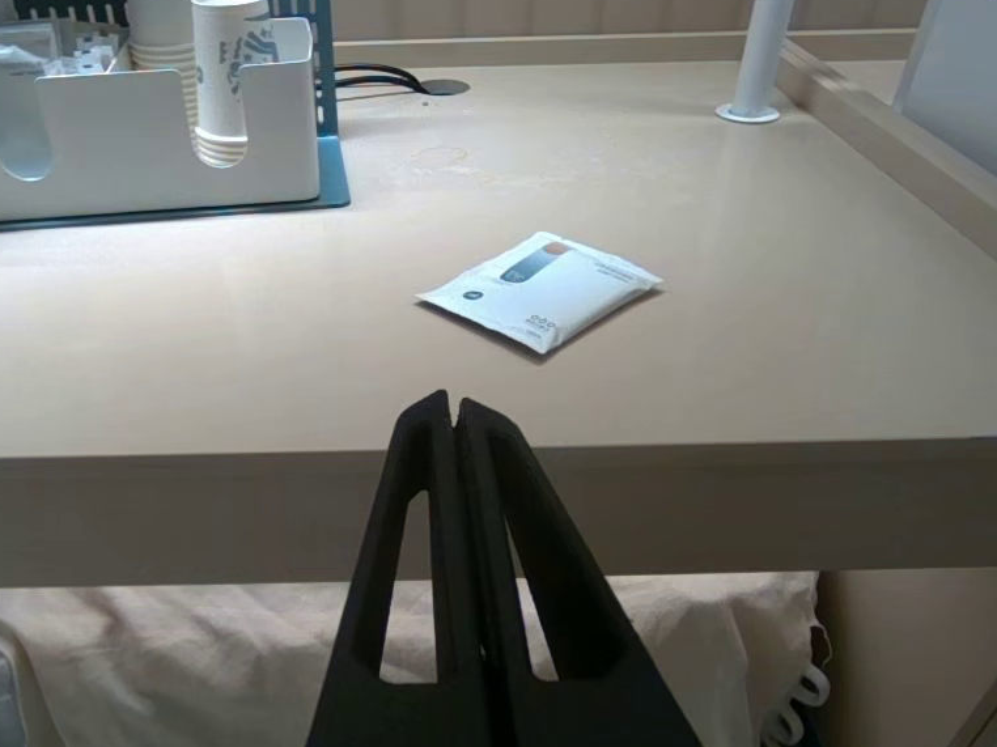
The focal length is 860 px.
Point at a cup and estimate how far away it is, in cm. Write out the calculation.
Location: (225, 47)
Opposite edges: (196, 65), (272, 62)
Size in pixels = √((272 - 196)² + (65 - 62)²) = 76 px
Real size ≈ 5.3 cm
Depth = focal length × real size / size in pixels = 860 × 5.3 / 76 = 60.0 cm
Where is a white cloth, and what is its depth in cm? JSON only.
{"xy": [166, 675], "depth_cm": 73.6}
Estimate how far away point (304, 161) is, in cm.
63.0
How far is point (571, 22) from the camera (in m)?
0.940
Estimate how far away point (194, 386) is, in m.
0.463
